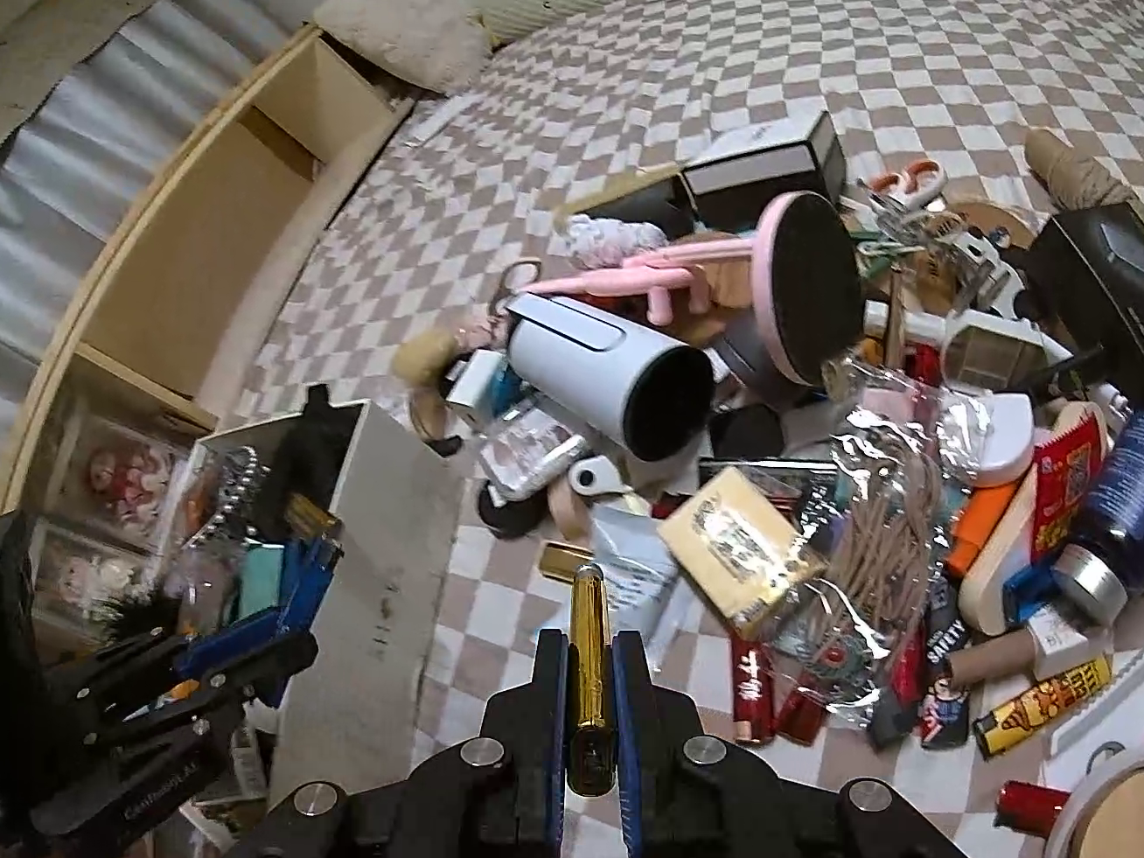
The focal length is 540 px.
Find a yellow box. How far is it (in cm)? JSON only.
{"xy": [734, 555], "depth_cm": 24.8}
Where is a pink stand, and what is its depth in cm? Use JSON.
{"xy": [804, 275], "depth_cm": 21.2}
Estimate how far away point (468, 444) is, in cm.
41.9
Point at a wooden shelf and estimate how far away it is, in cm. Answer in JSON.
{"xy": [191, 240], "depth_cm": 69.4}
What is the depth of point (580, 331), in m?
0.29
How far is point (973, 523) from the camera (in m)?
0.20
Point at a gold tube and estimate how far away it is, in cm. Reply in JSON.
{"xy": [589, 669], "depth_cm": 10.3}
